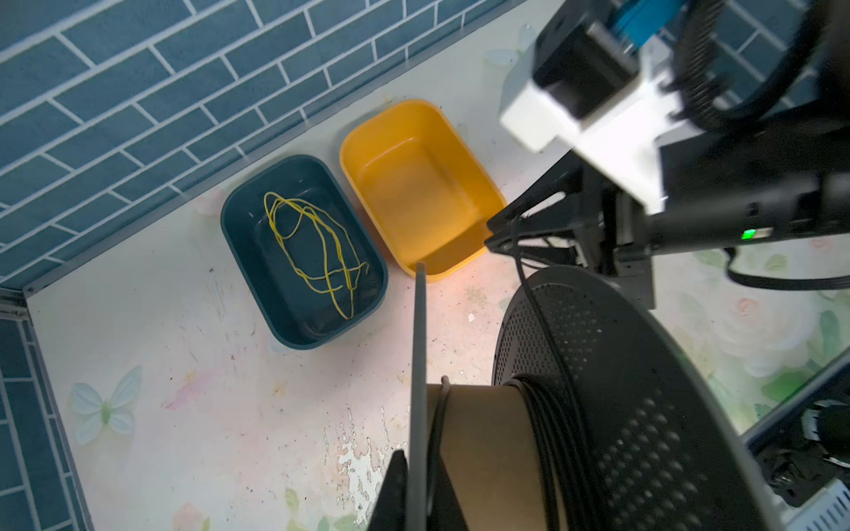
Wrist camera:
Q: If the wrist turned the camera toward the grey perforated plastic spool, would it be turning left or right?
A: Right.
Q: If the camera turned toward the grey perforated plastic spool and badly overshot, from which edge of the view would the grey perforated plastic spool leave, left or right?
A: Left.
